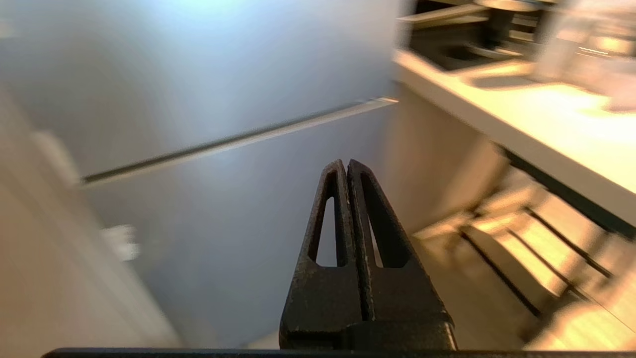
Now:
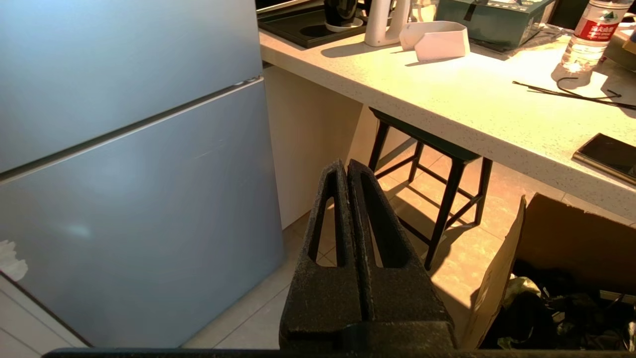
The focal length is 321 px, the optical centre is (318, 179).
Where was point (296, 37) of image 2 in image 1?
[438, 58]
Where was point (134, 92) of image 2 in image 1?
[262, 102]
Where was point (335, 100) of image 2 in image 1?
[457, 128]
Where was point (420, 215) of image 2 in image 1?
[526, 272]
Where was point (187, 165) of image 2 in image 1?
[294, 180]
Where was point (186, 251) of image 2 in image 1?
[272, 262]
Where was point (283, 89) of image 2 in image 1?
[405, 111]
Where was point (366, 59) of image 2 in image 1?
[524, 97]
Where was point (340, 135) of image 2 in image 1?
[451, 167]
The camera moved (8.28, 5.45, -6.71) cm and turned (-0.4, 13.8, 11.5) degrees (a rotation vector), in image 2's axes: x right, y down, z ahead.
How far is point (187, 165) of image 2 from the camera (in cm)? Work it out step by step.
Match in image 1: (294, 180)
Lens distortion: small
Corrected for the turn = (294, 180) rotated by (0.4, -13.8, -11.5) degrees = (214, 191)
Disparity in x = 214 - 187 = 27 px
Pixels from centre = 214 - 318 = -104 px
Depth = (focal length × move right - pixels from centre × move ahead) / disparity = (321 × 8.28 - (-104) × (-6.71)) / 27 = (2657.88 - 697.84) / 27 = 1960.04 / 27 = 72.6 cm
